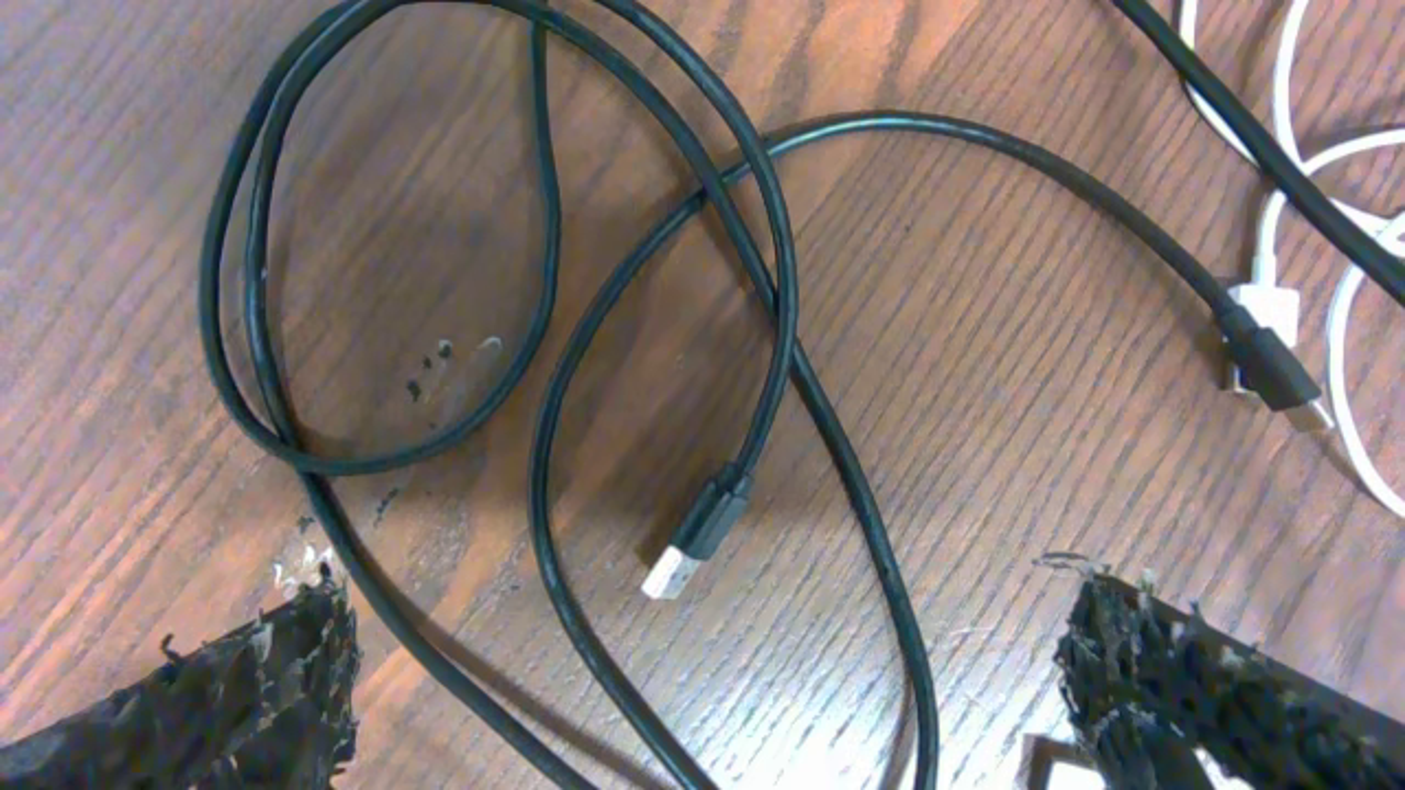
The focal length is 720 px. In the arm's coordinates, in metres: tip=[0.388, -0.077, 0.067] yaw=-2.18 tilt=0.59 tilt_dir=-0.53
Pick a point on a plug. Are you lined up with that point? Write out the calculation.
Plug: at (718, 505)
Going straight down, the gripper lands at: (714, 588)
Error right in the picture ~ 0.001 m
Error up in the picture ~ 0.020 m
Picture right, in the arm's axes = (cos(yaw), sin(yaw)) = (cos(-2.18), sin(-2.18)) = (-0.572, -0.820)
Picture up, in the arm's axes = (-sin(yaw), cos(yaw)) = (0.820, -0.572)
Move = error right * picture right + error up * picture up = 0.001 * (-0.572, -0.820) + 0.020 * (0.820, -0.572) = (0.016, -0.012) m
Target = tip + move = (0.388, -0.077) + (0.016, -0.012) = (0.404, -0.089) m
Distance to move = sqrt(0.016**2 + (-0.012)**2) = 0.02000 m
Lined up (within 0.02 m)? 0.02000 >= 0.02, so no
